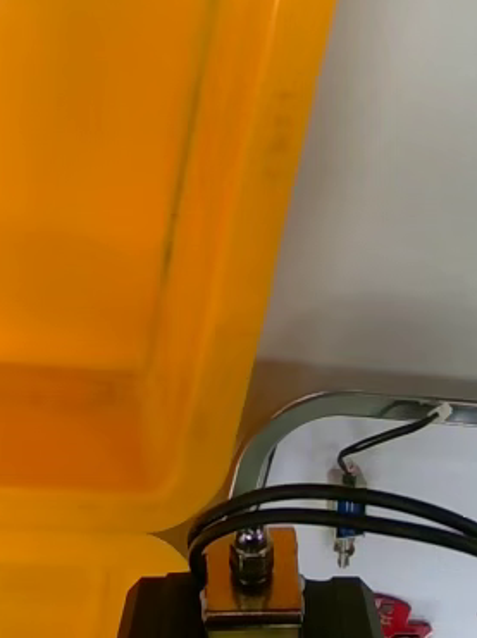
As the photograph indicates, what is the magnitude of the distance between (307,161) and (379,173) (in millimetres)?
29

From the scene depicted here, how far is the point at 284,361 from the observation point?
0.922 ft

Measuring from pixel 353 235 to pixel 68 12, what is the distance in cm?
12.9

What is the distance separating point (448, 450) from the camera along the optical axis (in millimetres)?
316

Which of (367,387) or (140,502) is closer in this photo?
(140,502)

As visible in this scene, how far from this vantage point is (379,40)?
0.759 ft

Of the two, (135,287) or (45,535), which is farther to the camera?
(135,287)

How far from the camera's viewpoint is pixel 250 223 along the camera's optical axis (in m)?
0.180

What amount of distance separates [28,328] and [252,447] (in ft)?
0.310

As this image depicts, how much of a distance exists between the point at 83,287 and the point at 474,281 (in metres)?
0.159

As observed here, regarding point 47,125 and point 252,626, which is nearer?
point 252,626

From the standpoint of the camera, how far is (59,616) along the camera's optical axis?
0.317 m

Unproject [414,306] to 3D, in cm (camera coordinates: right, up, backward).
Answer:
(7.3, 0.6, -28.1)

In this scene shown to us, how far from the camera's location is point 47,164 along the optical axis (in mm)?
229

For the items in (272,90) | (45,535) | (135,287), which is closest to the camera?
(272,90)

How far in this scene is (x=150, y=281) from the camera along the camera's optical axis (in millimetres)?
254

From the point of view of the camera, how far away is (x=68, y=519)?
213mm

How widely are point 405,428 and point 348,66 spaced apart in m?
0.135

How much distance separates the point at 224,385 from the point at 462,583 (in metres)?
0.229

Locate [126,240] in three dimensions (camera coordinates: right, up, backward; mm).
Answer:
(-40, 29, -245)

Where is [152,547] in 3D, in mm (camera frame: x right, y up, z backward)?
(-28, -74, -224)

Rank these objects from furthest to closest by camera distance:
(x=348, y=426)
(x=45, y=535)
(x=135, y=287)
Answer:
(x=348, y=426) > (x=135, y=287) > (x=45, y=535)

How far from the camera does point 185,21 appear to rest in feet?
0.708
